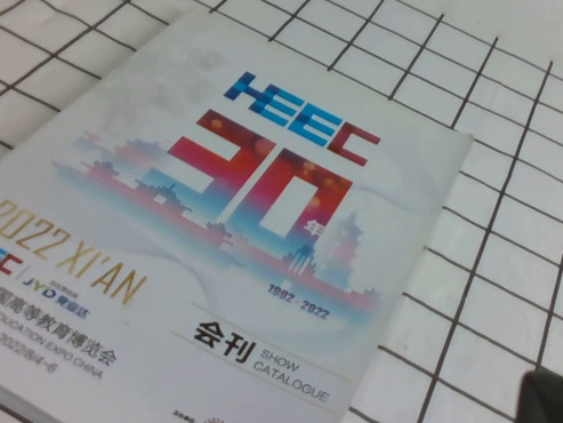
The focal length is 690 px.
Point column 133, row 136 closer than 20 cm to the lens? Return a boolean.
=> false
closer one? point column 177, row 176 / point column 139, row 325
=> point column 139, row 325
Camera-to-point column 94, row 21 range? Report lengths in cm. Number only.
=> 47.3
Which has the larger depth value, point column 15, row 126 or point column 17, row 281?
=> point column 15, row 126
